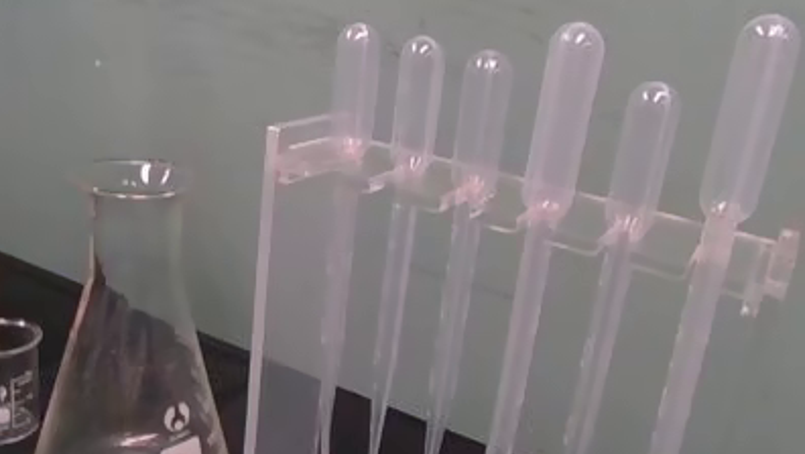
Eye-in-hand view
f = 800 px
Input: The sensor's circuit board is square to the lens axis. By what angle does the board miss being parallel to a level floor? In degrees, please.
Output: 71
